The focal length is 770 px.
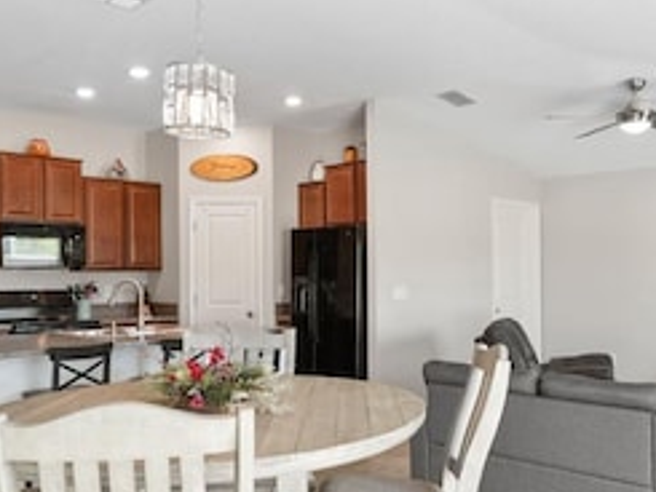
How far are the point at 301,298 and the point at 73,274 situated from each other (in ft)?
7.01

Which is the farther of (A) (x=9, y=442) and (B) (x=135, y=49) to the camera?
(B) (x=135, y=49)

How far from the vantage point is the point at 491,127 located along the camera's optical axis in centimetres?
681

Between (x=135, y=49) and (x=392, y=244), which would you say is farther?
(x=392, y=244)

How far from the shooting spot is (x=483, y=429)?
7.24 ft

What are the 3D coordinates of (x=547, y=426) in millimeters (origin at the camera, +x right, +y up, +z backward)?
(984, -809, -3349)

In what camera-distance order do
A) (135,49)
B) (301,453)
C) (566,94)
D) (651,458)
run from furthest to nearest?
1. (566,94)
2. (135,49)
3. (651,458)
4. (301,453)

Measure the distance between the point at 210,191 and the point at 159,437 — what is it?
592 centimetres

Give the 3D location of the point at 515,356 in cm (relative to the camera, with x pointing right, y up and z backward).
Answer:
(135, -80, -540)

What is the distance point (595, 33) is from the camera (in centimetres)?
414

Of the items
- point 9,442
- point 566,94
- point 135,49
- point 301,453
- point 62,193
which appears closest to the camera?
point 9,442

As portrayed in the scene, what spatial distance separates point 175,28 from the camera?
4456mm

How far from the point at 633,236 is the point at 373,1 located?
458 centimetres

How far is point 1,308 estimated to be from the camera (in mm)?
6618

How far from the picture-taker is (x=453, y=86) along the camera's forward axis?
5.71 meters

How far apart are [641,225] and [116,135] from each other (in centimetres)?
513

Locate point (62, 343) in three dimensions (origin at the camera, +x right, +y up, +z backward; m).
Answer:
(-1.61, -0.61, -4.82)

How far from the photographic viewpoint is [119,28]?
448 cm

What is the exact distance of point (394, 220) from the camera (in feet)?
21.2

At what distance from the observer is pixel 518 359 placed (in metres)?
5.30

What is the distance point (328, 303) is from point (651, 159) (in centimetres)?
335

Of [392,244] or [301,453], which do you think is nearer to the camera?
[301,453]

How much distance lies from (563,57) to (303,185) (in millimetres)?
3146
